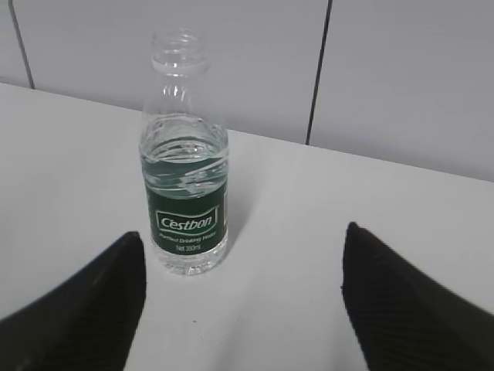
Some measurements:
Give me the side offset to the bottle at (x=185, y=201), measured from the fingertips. Maybe 3.8 centimeters to the left.
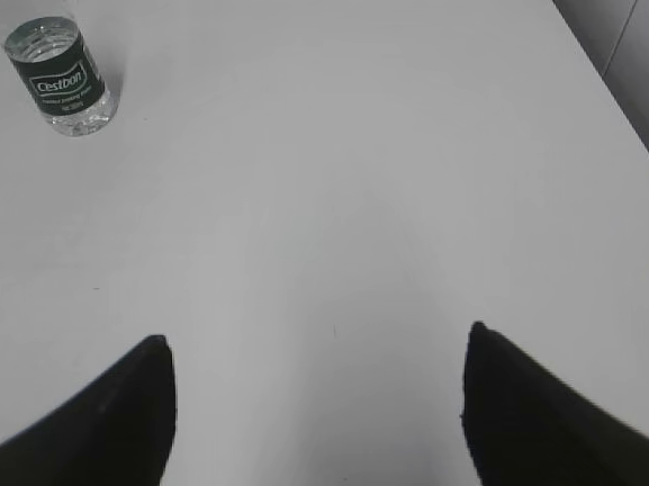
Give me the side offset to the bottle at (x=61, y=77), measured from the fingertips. Maybe 19.9 centimeters to the left.
